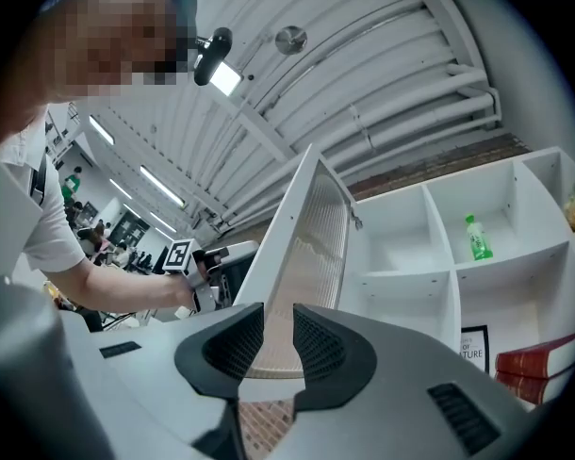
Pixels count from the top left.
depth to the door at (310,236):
31.0 cm
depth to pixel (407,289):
34.7 cm
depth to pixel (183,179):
223.7 cm
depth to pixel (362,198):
100.6 cm
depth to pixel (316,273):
29.6 cm
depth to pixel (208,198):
254.7 cm
